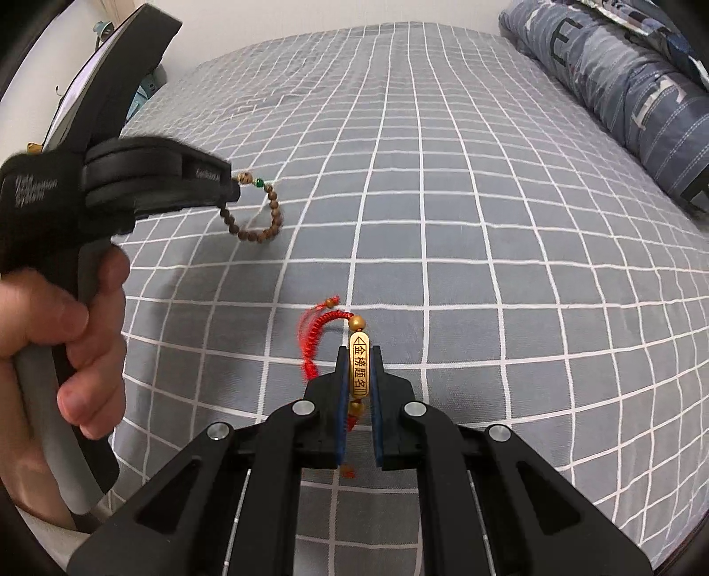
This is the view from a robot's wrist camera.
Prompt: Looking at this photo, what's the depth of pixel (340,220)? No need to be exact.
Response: approximately 213 millimeters

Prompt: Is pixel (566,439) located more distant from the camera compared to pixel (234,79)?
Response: no

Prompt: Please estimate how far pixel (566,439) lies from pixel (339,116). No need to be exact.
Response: approximately 438 millimeters

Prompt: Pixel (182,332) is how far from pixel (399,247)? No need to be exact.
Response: approximately 176 millimeters

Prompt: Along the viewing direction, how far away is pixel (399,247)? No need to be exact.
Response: approximately 194 millimeters

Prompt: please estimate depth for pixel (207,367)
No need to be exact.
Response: approximately 157 millimeters

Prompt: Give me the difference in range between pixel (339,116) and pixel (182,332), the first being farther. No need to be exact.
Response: approximately 165 millimeters

